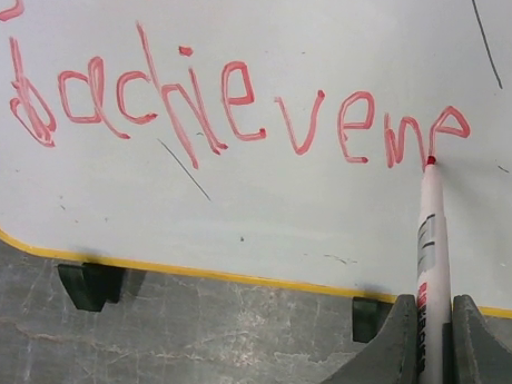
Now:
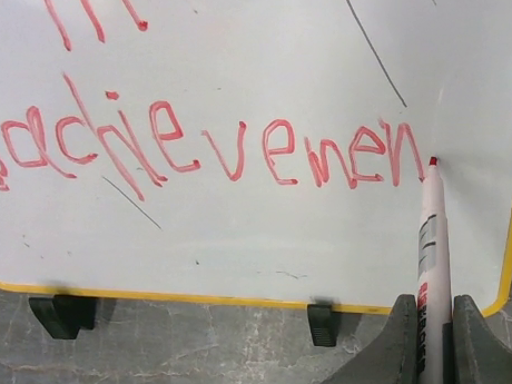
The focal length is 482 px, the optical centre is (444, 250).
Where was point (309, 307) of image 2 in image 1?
[355, 300]
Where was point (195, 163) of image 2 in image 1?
[261, 131]
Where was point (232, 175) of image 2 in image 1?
[298, 148]
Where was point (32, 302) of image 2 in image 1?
[61, 269]
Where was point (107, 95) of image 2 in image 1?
[180, 50]
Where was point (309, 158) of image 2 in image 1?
[386, 136]
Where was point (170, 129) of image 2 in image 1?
[242, 93]
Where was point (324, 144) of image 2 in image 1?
[405, 121]
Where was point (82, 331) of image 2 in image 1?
[107, 304]
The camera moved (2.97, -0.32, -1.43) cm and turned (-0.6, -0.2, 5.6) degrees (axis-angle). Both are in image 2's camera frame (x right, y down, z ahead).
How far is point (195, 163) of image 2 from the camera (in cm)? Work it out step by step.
In image 1: (261, 131)
Lens distortion: small
Corrected for the turn = (261, 131) rotated by (0.6, 0.2, -5.6) degrees = (251, 144)
Parallax in x = 251 − 195 = 56 px
Pixels from centre = 251 − 444 = -193 px
Depth = (focal length × move right − pixels from centre × move ahead) / parallax = (482 × 2.97 − (-193) × (-1.43)) / 56 = (1431.54 − 275.99) / 56 = 1155.55 / 56 = 20.6 cm
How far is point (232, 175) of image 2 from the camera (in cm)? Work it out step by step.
In image 1: (298, 148)
Lens distortion: small
Corrected for the turn = (298, 148) rotated by (0.6, 0.2, -5.6) degrees = (290, 158)
Parallax in x = 290 − 232 = 58 px
Pixels from centre = 290 − 444 = -154 px
Depth = (focal length × move right − pixels from centre × move ahead) / parallax = (482 × 2.97 − (-154) × (-1.43)) / 58 = (1431.54 − 220.22) / 58 = 1211.32 / 58 = 20.9 cm
